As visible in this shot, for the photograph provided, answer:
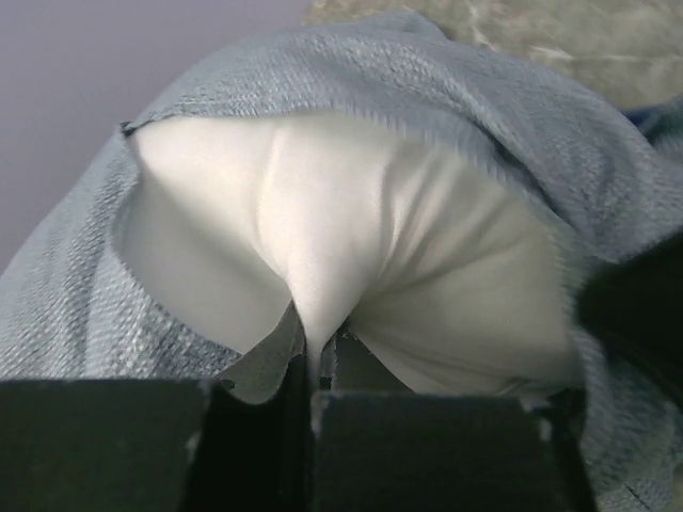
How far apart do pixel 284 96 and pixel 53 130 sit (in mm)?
375

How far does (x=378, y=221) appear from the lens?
12.1 centimetres

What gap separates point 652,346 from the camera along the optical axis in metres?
0.10

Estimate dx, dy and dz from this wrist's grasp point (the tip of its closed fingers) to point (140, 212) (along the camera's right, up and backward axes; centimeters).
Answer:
(-6.6, 3.4, 0.0)

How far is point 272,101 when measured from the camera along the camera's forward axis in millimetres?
134

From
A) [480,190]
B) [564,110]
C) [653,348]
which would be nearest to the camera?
[653,348]

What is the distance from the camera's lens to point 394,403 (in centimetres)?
3.3

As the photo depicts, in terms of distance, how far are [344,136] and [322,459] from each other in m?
0.11

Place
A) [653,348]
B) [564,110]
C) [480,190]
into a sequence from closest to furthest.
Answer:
[653,348]
[480,190]
[564,110]

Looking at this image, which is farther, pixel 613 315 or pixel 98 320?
pixel 98 320

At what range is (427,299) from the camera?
0.438ft

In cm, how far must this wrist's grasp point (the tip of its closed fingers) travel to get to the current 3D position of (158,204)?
7.1

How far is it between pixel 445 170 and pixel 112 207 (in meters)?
0.12

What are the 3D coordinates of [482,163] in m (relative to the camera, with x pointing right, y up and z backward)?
(0.041, 0.027, -0.120)

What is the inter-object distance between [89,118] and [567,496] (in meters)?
0.49

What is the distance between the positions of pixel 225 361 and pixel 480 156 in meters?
0.10

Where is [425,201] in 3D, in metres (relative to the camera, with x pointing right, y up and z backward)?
(0.025, 0.017, -0.121)

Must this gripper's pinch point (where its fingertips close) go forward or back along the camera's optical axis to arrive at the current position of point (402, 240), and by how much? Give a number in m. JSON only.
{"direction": "back", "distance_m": 0.026}

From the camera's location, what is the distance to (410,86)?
134mm

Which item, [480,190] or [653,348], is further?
[480,190]

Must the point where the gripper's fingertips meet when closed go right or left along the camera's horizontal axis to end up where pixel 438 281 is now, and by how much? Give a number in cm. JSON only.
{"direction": "right", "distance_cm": 3.7}

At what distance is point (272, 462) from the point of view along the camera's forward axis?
0.06 m

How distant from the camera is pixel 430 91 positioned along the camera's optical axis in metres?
0.13

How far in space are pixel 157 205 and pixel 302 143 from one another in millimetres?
60

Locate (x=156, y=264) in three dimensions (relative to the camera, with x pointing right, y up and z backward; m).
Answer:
(-0.063, -0.002, -0.144)

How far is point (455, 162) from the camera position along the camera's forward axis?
12.0 centimetres

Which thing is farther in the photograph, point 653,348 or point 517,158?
point 517,158
